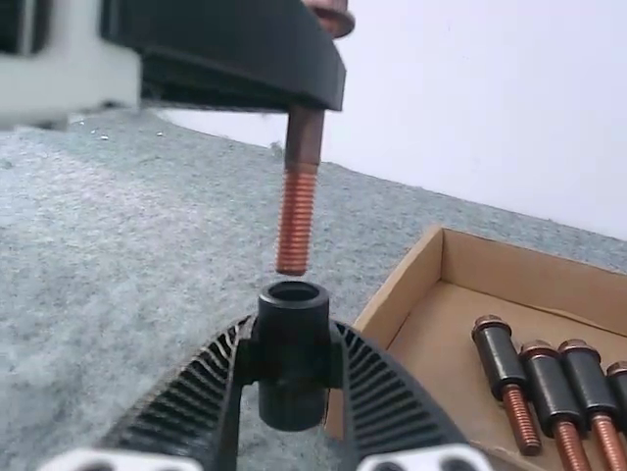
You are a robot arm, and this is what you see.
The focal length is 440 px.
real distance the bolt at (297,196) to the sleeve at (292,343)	0.038 metres
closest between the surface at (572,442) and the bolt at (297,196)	the bolt at (297,196)
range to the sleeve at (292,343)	0.114 metres
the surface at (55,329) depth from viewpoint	0.245 metres
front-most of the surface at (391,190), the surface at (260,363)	the surface at (260,363)
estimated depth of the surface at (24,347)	0.231 metres
